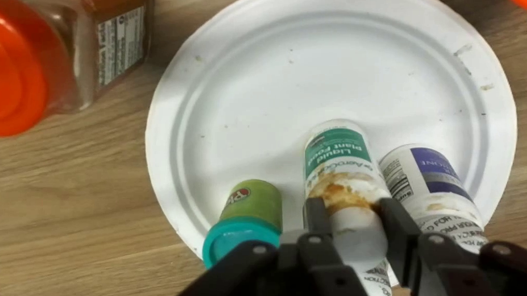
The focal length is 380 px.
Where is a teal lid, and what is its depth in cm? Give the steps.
Position in the image: (236, 230)
Edges: (202, 248), (273, 226)
Size in the image = √((273 − 202)² + (248 − 226)²) = 74 px
Physical size ≈ 4.3 cm
Depth = focal length × physical size ÷ size in the image = 380 × 4.3 ÷ 74 = 22.1 cm
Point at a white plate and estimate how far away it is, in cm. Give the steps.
Position in the image: (318, 52)
Edges: (146, 131), (508, 87)
Size in the image = √((508 − 146)² + (131 − 87)²) = 365 px
Physical size ≈ 20.1 cm
Depth = focal length × physical size ÷ size in the image = 380 × 20.1 ÷ 365 = 20.9 cm
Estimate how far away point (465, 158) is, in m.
0.23
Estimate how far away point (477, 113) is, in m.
0.21
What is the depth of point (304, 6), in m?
0.18
